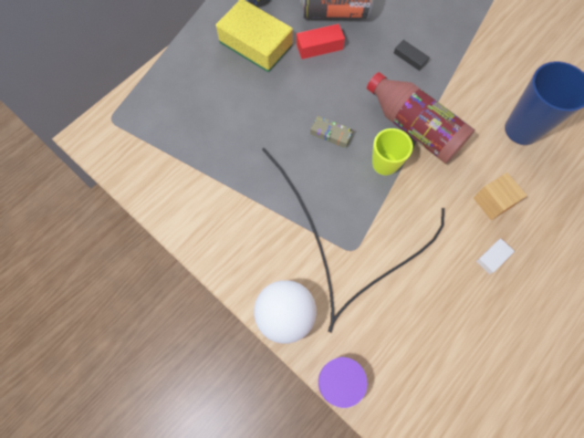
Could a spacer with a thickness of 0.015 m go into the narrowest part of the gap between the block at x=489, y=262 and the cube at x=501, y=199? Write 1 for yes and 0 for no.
1

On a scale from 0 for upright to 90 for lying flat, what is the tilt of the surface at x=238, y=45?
1 deg

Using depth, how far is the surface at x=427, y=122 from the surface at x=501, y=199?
0.140 m

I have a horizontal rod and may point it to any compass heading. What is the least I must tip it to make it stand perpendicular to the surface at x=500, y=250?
90 deg

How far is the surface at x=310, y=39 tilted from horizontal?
0 deg

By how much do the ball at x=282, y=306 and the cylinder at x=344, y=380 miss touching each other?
0.040 m

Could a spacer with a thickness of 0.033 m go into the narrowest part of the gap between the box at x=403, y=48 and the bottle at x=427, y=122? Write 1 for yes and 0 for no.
1

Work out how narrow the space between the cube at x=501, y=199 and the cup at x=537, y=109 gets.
0.073 m

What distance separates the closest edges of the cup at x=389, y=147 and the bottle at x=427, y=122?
0.023 m

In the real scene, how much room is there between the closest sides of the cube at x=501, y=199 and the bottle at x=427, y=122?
0.059 m

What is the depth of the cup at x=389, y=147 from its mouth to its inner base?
0.053 m

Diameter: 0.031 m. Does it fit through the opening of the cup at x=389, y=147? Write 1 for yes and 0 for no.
1

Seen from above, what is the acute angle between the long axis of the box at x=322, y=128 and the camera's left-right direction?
25 deg

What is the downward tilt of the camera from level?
70 deg

